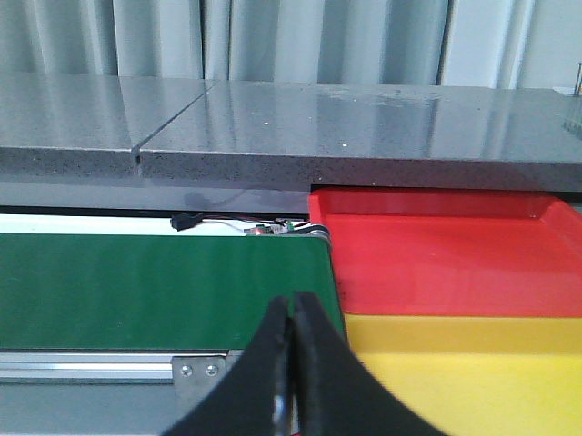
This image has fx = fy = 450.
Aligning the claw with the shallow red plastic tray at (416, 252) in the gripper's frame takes 0.144 metres right and 0.161 metres down.
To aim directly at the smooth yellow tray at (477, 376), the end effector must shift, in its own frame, down.
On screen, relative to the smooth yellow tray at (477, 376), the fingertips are higher.
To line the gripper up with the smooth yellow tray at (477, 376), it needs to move 0.144 metres right.
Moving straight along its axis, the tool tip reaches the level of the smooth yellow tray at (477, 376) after 0.188 metres.
